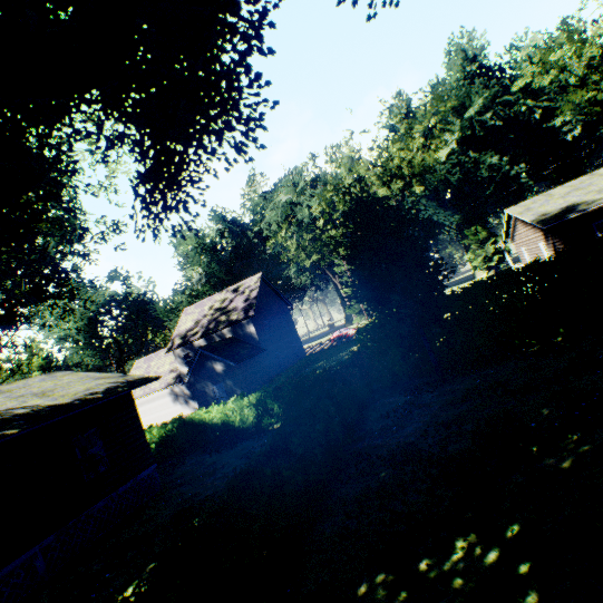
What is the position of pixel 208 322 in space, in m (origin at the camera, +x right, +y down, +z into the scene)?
(-9.82, 2.21, 37.74)

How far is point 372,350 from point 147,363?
36060 millimetres

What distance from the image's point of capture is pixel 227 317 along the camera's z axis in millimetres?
36486

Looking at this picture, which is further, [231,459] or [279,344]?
[279,344]

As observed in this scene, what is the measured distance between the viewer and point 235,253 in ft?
255

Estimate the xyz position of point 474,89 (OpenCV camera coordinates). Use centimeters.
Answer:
(2601, -3194, 5311)

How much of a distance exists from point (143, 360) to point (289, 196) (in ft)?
144

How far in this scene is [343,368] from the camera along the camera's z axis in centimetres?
1629

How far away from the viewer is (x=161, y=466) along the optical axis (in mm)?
19542

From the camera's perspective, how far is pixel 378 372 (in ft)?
55.1

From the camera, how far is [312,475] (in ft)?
29.4

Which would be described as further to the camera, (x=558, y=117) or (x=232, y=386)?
(x=558, y=117)

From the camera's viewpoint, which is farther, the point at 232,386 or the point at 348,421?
the point at 232,386

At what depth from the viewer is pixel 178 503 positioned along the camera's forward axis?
13.0 metres

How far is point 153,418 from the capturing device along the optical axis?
39.7 metres

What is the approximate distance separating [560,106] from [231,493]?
72.9 metres

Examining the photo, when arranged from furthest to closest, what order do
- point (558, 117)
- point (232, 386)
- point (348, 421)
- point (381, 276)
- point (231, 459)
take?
point (558, 117)
point (232, 386)
point (231, 459)
point (381, 276)
point (348, 421)

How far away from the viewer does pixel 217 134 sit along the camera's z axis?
482 inches

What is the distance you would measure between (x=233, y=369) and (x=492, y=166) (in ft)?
170

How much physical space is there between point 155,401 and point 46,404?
28.5m

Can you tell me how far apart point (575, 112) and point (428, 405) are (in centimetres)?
6766

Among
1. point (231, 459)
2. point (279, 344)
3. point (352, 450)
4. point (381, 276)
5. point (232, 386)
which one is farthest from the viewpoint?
point (279, 344)

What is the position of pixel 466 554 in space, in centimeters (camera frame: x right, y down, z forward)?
(253, 387, 569)
